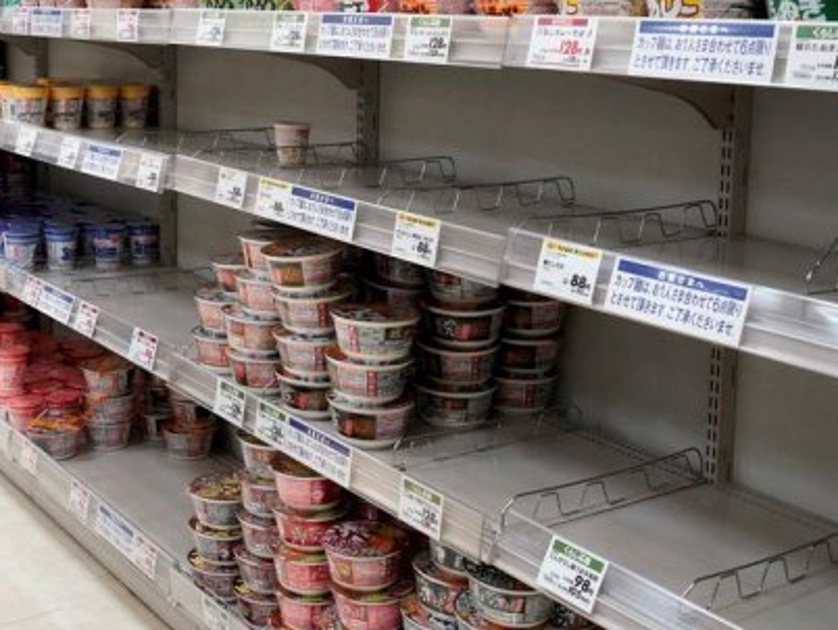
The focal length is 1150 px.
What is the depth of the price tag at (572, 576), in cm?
145.0
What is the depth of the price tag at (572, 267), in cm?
143.9
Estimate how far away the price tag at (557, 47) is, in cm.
139.8
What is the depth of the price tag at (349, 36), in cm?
178.5
